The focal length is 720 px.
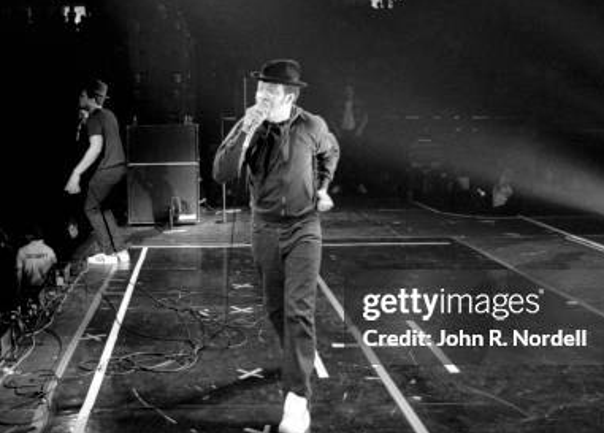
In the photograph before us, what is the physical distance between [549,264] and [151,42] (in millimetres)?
7037

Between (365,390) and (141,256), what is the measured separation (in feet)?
15.2

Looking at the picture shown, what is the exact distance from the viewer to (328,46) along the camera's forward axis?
18.3 metres

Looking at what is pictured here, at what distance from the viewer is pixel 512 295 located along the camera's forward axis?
6.82m

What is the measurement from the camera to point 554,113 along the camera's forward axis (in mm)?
18162

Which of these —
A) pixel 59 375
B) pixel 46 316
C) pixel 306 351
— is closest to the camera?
pixel 306 351

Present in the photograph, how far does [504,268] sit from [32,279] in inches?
201

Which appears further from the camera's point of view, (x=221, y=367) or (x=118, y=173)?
(x=118, y=173)

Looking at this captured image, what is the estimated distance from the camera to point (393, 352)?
5194 mm

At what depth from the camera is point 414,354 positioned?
16.9 feet

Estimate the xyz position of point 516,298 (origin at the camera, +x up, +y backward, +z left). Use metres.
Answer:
(-0.75, -6.74, -1.95)

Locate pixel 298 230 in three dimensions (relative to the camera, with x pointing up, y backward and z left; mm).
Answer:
(-75, -3798, 19)

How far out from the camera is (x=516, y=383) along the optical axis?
4.65m

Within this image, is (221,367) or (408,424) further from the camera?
(221,367)

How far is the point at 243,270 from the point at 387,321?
7.48 feet

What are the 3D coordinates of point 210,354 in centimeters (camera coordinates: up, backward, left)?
(-98, -512, 66)

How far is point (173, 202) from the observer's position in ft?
34.6

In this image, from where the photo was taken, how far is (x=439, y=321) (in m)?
6.04

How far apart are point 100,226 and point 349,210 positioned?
17.9 ft

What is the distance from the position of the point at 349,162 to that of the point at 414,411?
1222 centimetres

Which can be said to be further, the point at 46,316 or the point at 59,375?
the point at 46,316

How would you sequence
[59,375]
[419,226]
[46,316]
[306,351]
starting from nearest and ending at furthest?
[306,351]
[59,375]
[46,316]
[419,226]

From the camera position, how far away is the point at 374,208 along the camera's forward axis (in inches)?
494
